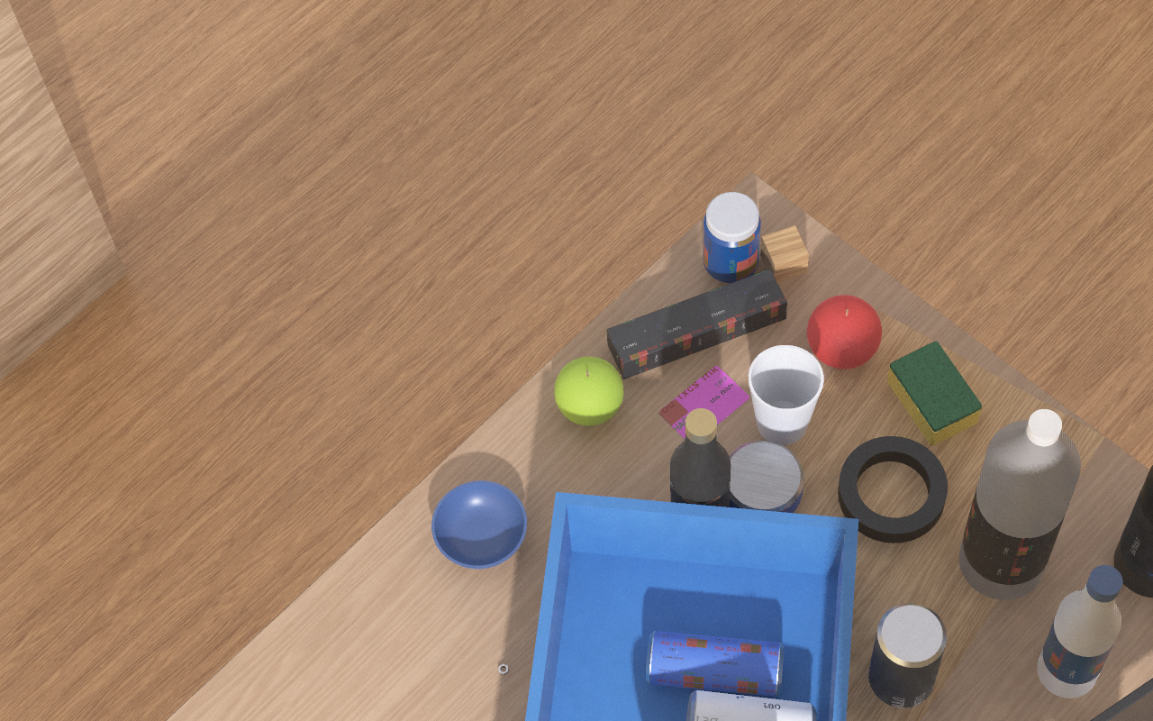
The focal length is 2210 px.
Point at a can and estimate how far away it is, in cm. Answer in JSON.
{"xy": [766, 478], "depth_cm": 228.8}
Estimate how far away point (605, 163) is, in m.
3.439
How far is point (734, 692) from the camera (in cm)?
219.3
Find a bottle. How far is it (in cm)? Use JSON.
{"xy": [1082, 635], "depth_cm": 206.9}
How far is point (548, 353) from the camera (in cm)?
328.3
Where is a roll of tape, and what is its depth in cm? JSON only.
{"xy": [905, 456], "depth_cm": 231.1}
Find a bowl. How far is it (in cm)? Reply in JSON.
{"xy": [479, 524], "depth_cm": 231.1}
